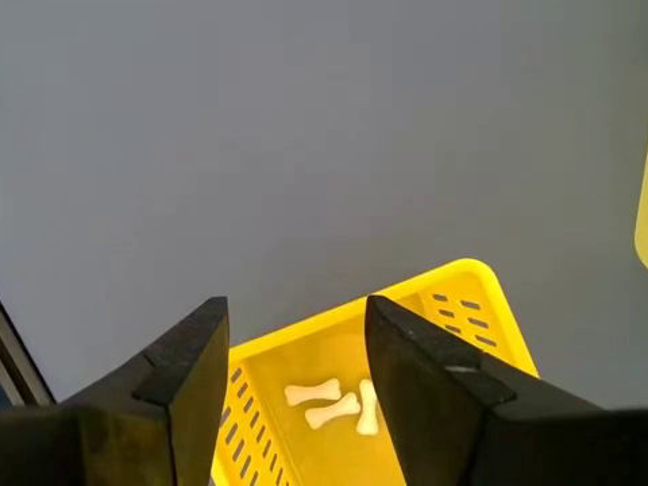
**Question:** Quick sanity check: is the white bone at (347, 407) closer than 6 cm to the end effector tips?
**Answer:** No.

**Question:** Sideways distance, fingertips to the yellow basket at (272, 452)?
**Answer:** From here, 0.6 cm left.

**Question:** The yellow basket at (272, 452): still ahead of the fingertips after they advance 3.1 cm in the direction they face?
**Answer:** Yes.

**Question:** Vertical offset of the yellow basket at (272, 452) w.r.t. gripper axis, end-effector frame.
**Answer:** Moving 10.2 cm down aligns it.

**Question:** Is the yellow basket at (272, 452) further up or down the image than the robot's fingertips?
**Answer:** The yellow basket at (272, 452) is further down in the image.

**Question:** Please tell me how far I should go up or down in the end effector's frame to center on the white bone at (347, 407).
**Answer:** Shift 8.5 cm down.

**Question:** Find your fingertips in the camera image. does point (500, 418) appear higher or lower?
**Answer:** In the camera image, point (500, 418) appears lower than the fingertips.

